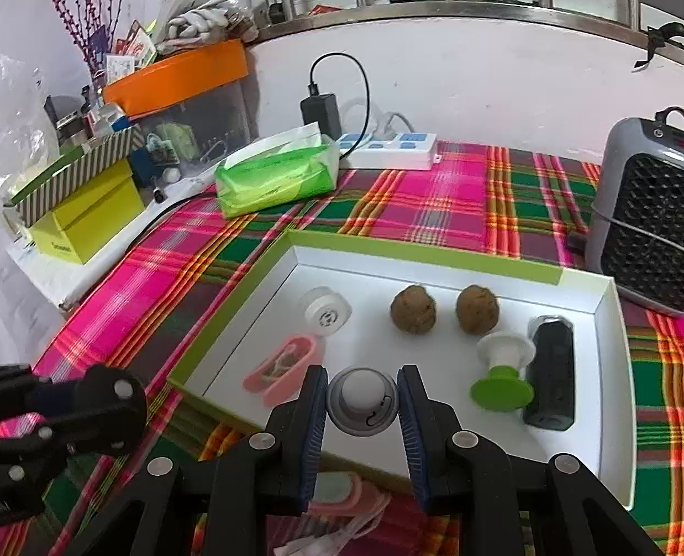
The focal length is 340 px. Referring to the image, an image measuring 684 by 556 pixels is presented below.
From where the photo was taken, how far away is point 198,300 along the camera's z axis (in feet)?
0.897

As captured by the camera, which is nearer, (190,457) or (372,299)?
(190,457)

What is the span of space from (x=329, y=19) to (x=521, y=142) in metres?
0.364

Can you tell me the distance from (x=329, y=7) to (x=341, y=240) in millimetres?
548

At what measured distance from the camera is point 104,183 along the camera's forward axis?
388 mm

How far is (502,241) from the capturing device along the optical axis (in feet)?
0.865

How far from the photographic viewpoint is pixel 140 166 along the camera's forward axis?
53.3 cm

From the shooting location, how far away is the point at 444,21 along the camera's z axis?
1.207 feet

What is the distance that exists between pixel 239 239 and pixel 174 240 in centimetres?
9.3

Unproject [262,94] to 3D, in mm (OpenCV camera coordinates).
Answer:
(-157, -356, 579)

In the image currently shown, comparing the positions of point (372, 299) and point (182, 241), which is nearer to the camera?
point (372, 299)

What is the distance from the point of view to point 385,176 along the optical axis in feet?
1.280

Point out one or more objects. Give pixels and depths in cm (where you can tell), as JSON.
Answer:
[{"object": "orange-lidded bin", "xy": [179, 69], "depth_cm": 39.9}, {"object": "white cable", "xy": [320, 547]}, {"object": "grey heater", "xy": [671, 229]}, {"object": "white power strip", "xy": [394, 149], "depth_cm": 38.9}, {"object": "white spool", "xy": [328, 310], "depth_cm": 20.8}, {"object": "grey-and-white domed knob", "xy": [362, 406], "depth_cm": 9.6}]

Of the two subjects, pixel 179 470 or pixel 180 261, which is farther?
pixel 180 261

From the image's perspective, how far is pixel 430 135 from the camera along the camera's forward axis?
0.417 metres

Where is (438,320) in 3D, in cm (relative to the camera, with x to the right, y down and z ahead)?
(6.2, 2.7, 21.3)

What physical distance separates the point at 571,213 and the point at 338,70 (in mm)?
421

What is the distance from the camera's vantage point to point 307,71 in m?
0.514
